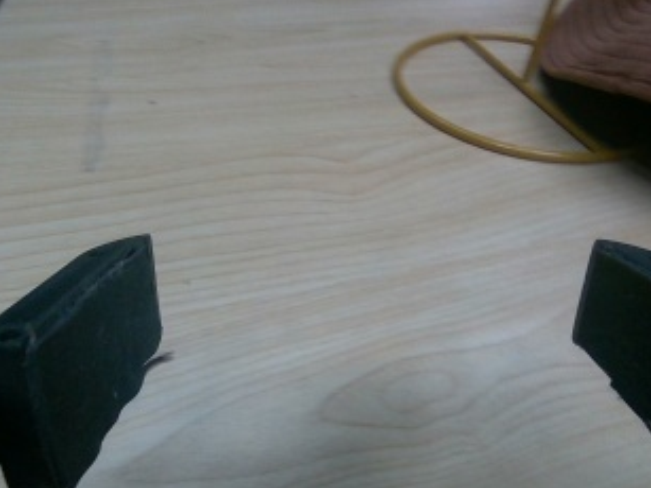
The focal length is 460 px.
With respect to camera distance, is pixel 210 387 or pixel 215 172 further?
pixel 215 172

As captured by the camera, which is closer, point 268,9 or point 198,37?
point 198,37

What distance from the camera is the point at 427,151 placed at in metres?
0.239

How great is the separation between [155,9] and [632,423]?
15.67 inches

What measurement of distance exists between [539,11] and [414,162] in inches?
10.57

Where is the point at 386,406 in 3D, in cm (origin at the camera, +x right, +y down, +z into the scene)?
(1.9, 5.0, 14.1)

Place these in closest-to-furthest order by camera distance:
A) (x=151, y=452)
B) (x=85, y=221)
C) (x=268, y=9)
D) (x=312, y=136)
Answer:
(x=151, y=452) → (x=85, y=221) → (x=312, y=136) → (x=268, y=9)

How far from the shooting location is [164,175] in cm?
21.5

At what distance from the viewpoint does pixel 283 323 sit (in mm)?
160

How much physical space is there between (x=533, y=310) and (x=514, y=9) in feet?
1.087

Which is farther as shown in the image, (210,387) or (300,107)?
(300,107)

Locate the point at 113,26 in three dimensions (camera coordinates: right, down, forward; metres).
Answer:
(-0.155, -0.159, 0.334)

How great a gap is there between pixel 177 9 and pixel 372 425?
35.5 cm

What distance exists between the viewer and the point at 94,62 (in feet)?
0.964

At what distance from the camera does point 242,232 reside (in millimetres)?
191

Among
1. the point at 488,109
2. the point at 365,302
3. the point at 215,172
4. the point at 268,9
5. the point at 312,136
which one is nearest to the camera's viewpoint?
the point at 365,302

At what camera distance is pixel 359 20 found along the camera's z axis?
36.3 cm

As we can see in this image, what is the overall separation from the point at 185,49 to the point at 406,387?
0.271 m

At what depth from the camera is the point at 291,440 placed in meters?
0.132

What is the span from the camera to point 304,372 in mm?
148

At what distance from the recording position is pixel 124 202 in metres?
0.201

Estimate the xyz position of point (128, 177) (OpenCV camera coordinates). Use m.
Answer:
(-0.092, -0.031, 0.213)

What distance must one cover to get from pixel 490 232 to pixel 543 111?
121 mm
